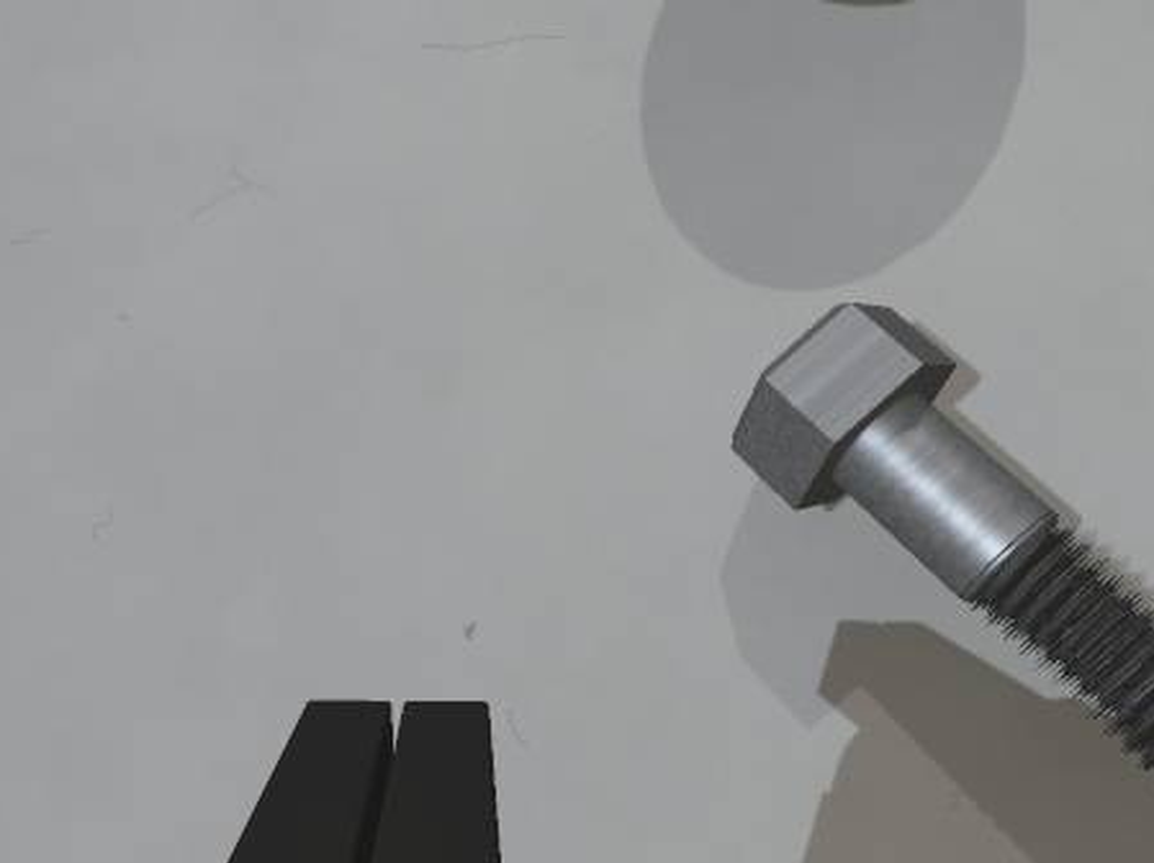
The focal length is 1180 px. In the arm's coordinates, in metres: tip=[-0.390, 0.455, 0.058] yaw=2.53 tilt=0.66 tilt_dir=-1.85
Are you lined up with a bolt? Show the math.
Bolt: at (947, 504)
Spot straight below the gripper: (631, 819)
Error right in the image ~ 0.053 m
Error up in the image ~ 0.045 m
Image right, in the arm's axes = (cos(yaw), sin(yaw)) = (cos(2.53), sin(2.53)) = (-0.819, 0.574)
Image up, in the arm's axes = (-sin(yaw), cos(yaw)) = (-0.574, -0.819)
Move = error right * image right + error up * image up = 0.053 * (-0.819, 0.574) + 0.045 * (-0.574, -0.819) = (-0.069, -0.006) m
Target = tip + move = (-0.390, 0.455) + (-0.069, -0.006) = (-0.459, 0.449) m
Distance to move = sqrt((-0.069)**2 + (-0.006)**2) = 0.069 m
Lined up (within 0.02 m)? 0.069 >= 0.02, so no
